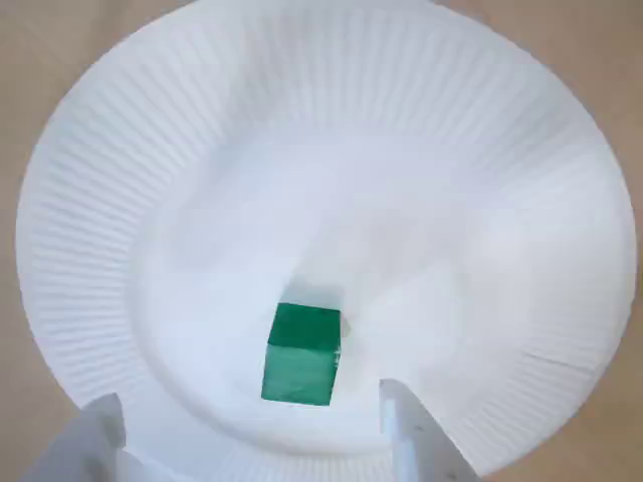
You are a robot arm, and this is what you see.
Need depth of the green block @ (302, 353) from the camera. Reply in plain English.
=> The camera is 10.6 cm from the green block @ (302, 353).
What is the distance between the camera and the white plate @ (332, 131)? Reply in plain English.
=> Somewhere near 10.0 cm.
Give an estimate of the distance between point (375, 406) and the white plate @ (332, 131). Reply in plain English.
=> Straight line: 10.9 cm.
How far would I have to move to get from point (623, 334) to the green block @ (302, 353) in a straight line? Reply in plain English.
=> Roughly 12.6 cm in a straight line.
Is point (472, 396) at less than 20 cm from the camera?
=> yep
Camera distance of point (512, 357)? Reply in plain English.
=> 13.3 cm from the camera.
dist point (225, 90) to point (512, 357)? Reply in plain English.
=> Just about 13.7 cm.
